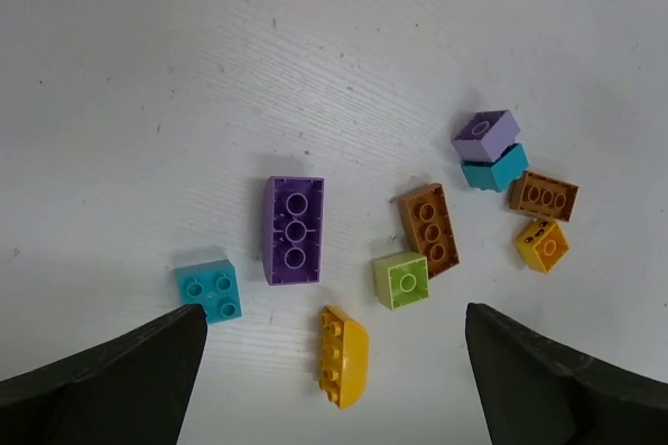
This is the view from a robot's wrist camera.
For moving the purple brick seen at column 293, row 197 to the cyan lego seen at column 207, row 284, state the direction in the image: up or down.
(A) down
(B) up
A
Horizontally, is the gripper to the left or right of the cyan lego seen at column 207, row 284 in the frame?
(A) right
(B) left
A
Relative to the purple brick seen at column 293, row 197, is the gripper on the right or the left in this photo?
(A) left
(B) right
B
